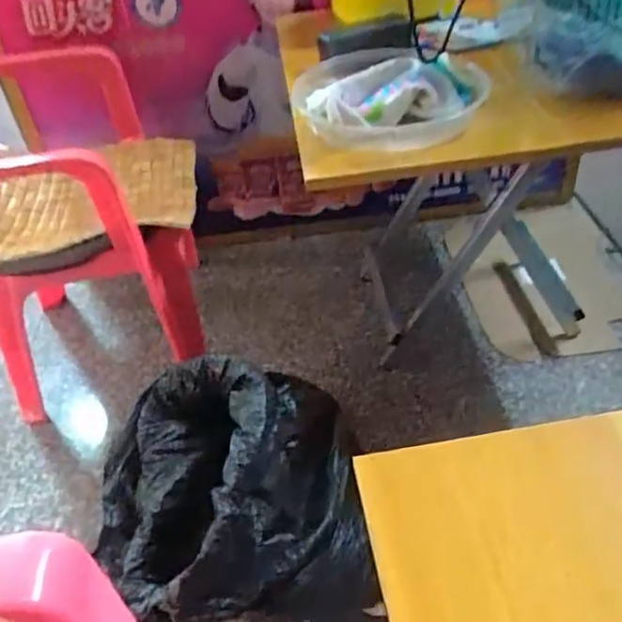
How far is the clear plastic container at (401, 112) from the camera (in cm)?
75.8
